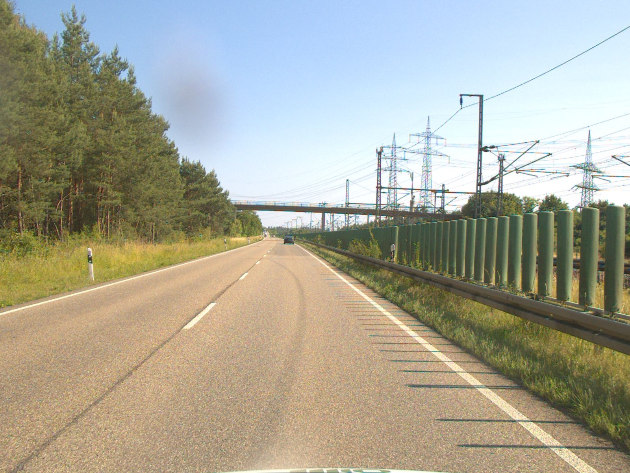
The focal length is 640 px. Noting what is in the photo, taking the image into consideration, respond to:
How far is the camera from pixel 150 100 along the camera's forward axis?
5137cm

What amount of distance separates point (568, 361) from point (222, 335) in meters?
5.00

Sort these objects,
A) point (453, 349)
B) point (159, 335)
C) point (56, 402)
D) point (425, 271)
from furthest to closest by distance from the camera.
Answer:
point (425, 271) → point (159, 335) → point (453, 349) → point (56, 402)

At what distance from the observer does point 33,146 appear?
28.6m

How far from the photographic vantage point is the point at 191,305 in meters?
13.9

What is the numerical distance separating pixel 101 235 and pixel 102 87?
11723mm

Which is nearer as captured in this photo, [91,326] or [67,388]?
[67,388]

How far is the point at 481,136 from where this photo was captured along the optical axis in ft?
143

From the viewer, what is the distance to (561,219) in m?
8.89

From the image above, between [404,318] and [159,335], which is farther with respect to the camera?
[404,318]

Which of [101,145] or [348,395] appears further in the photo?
[101,145]

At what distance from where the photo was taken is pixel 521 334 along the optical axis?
30.5 feet

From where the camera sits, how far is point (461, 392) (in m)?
6.47

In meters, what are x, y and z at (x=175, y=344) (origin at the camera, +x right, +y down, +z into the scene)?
(-1.97, 1.45, 8.98)

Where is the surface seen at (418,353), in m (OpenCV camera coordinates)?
(1.38, 1.49, 8.54)

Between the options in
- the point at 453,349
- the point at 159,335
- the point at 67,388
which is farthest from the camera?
the point at 159,335

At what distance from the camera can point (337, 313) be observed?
12.9 metres

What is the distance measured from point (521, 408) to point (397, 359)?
2.40 m

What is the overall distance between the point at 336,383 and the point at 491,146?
38.7 metres

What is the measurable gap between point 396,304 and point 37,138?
2024 centimetres

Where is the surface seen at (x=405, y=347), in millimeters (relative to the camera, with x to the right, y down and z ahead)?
(1277, 1492, 8982)

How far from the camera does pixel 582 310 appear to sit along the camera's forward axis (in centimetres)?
838

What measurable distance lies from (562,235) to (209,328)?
5.65 meters
